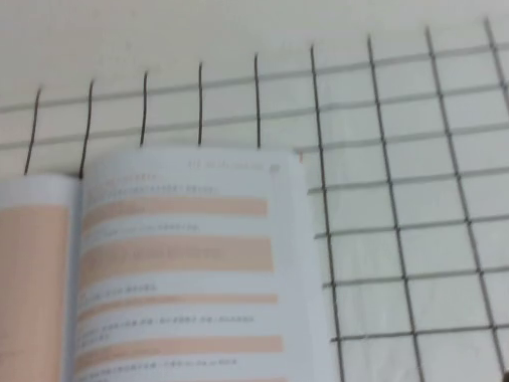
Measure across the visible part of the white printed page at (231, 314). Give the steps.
True span ≈ 16.7 cm
Edges: (77, 314), (322, 314)
Span in the image = 322 − 77 = 245 px
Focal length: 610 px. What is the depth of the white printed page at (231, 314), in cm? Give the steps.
Distance from the camera = focal length × true span / span in the image = 610 × 16.7 / 245 = 41.6 cm
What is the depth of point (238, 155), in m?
0.467
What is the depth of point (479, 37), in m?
0.510
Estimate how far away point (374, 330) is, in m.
0.395
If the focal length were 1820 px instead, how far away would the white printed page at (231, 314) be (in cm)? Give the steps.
Distance from the camera = focal length × true span / span in the image = 1820 × 16.7 / 245 = 124.1 cm
